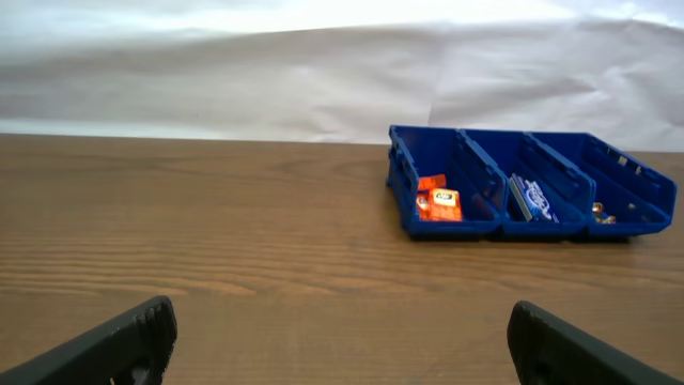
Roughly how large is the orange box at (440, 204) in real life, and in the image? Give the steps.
Actual span ≈ 3.6 cm
Edge pixels: (429, 204), (460, 204)
Span in pixels = 460 − 429 = 31 px
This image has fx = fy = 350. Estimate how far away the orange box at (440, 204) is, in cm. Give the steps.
Depth = focal length × actual span ÷ span in pixels = 350 × 3.6 ÷ 31 = 40.6 cm
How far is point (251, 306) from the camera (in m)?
0.309
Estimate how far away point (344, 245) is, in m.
0.387
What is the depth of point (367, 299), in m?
0.322
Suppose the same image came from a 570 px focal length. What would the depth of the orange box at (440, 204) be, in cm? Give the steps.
Depth = focal length × actual span ÷ span in pixels = 570 × 3.6 ÷ 31 = 66.2 cm
